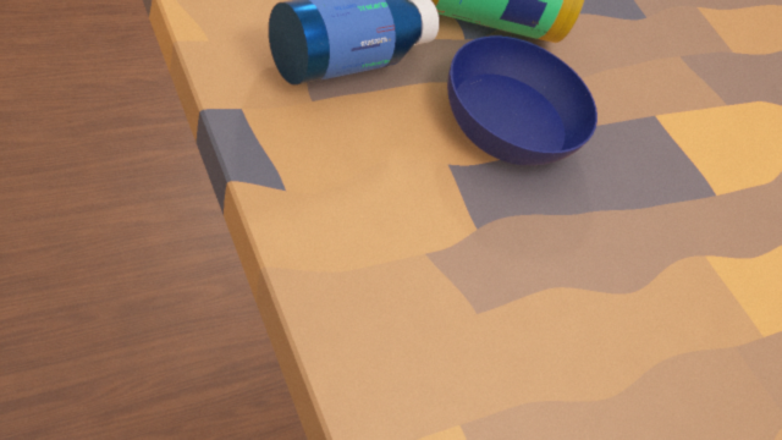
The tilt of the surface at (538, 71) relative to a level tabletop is 64 deg.
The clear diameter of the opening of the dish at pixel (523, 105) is 0.102 m.
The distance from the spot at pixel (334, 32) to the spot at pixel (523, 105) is 0.152 m.
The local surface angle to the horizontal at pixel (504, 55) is 67 deg.
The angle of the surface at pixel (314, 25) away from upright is 66 deg.
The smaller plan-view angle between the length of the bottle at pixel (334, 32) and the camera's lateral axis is 31 deg.
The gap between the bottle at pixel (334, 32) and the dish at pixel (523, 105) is 0.019 m.
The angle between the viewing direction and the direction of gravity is 40 deg.
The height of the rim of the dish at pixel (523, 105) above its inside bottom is 0.025 m.
